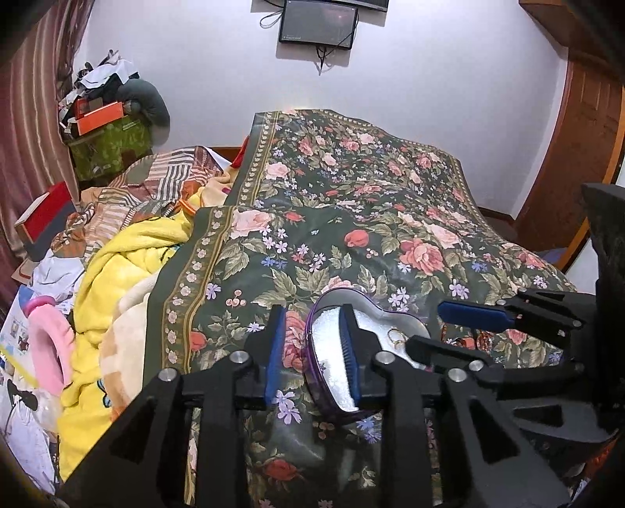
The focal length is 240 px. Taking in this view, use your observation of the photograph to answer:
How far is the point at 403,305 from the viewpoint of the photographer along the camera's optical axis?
22.3cm

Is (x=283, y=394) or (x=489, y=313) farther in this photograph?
(x=283, y=394)

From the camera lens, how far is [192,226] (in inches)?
12.48

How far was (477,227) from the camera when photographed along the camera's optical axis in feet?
1.822

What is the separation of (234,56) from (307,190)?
1205 mm

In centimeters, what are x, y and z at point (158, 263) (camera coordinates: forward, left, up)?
(29.7, 22.5, -1.6)

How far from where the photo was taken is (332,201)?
1.573 feet

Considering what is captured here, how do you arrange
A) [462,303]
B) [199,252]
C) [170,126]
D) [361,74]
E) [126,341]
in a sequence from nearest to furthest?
[462,303]
[126,341]
[199,252]
[361,74]
[170,126]

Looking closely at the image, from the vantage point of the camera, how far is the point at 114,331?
179 millimetres

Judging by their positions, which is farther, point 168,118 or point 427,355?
point 168,118

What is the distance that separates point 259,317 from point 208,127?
1524mm

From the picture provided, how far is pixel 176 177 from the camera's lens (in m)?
0.768

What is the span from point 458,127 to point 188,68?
1.830m

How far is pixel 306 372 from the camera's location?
0.162m

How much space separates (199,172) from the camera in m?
0.798

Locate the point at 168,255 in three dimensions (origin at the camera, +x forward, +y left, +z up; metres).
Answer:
(0.314, 0.217, -0.005)

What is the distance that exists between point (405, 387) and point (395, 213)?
28.5cm

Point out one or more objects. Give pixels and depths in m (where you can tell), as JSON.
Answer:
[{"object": "screen", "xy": [318, 23]}, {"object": "yellow blanket", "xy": [116, 281], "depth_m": 0.242}]
